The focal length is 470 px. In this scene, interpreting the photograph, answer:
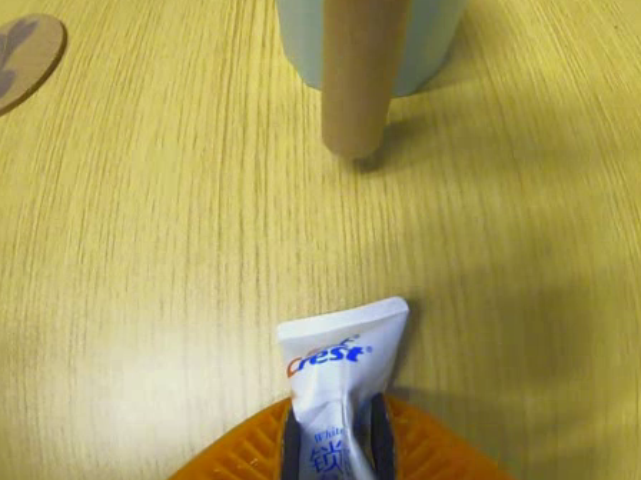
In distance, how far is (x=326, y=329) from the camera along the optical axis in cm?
14.7

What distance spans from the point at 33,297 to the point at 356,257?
129mm

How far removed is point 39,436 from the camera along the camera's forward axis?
14.0cm

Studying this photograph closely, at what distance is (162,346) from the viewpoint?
15.3 cm

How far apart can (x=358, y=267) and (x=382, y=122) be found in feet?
0.191

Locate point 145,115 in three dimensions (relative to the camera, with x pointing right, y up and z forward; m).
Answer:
(-0.076, 0.060, 0.181)

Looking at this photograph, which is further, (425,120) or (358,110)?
(425,120)

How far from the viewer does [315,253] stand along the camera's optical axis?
164mm

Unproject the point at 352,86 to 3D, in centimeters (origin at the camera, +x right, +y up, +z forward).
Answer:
(0.9, 4.8, 12.1)

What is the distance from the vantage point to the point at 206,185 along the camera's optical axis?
0.564 ft

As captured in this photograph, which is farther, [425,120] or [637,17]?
[637,17]

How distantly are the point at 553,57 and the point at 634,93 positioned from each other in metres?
0.052

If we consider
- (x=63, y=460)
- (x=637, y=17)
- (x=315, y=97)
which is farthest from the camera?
(x=637, y=17)

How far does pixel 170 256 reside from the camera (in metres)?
0.163

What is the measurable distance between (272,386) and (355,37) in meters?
0.125

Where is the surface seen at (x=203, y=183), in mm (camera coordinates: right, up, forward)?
(-45, 24, 172)

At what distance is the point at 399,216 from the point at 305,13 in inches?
3.65

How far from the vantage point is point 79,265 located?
0.161 metres

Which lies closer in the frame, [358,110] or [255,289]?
[358,110]

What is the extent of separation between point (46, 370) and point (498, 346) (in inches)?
6.69

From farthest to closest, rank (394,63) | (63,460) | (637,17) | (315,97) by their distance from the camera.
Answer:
(637,17), (315,97), (63,460), (394,63)

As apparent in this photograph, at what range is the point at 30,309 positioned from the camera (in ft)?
0.509

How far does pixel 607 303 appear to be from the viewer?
15.7 centimetres
